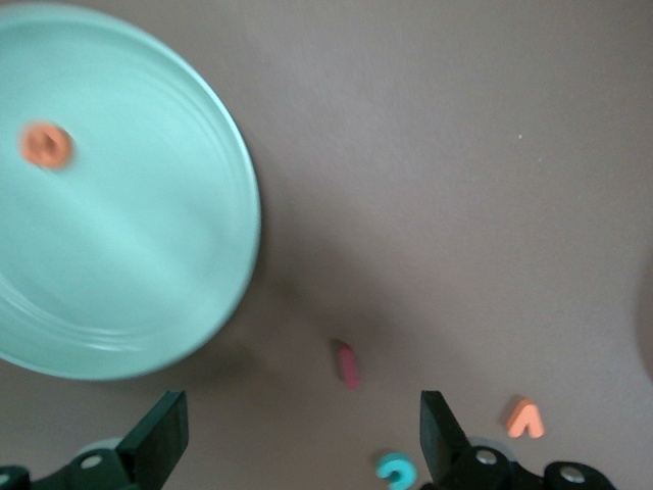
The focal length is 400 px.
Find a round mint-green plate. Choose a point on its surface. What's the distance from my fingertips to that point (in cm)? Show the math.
Where the fingertips would meet: pixel (304, 399), depth ≈ 16.4 cm
Round mint-green plate: pixel (153, 277), depth ≈ 23.9 cm
Forward = object depth - fingertip depth = 23.9 - 16.4 = 7.5 cm
Right of the fingertips ≈ -9.6 cm
Down from the fingertips ≈ -4.6 cm
Straight-line distance = √(forward² + right² + down²) = √(7.5² + (-9.6)² + (-4.6)²) = 13.0 cm
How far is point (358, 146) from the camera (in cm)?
23.3
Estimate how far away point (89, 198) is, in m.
0.230
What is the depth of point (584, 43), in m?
0.224
